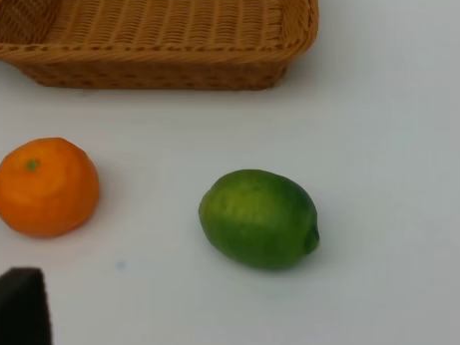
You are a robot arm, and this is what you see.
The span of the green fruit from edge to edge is 3.3in.
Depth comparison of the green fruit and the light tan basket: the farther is the light tan basket.
